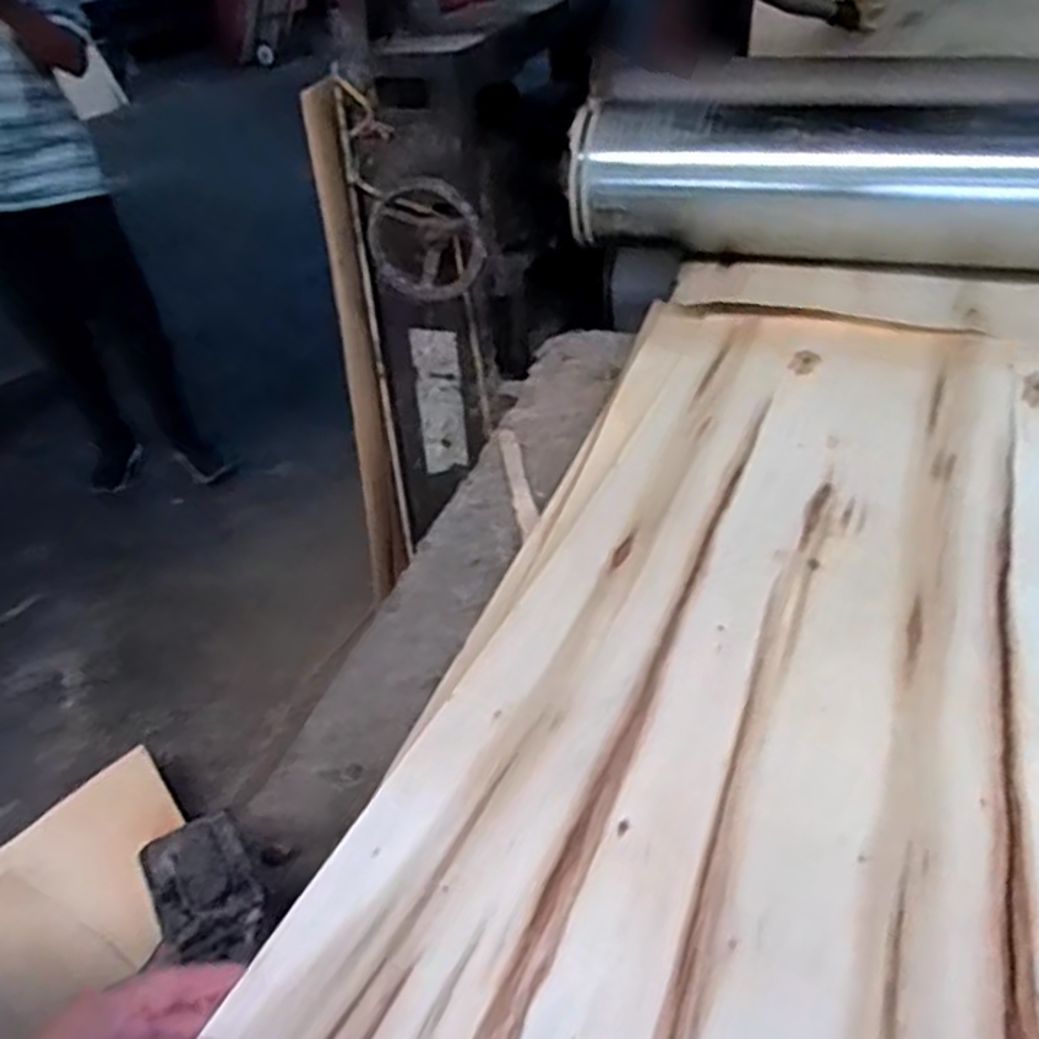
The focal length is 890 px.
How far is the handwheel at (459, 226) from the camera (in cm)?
120.1
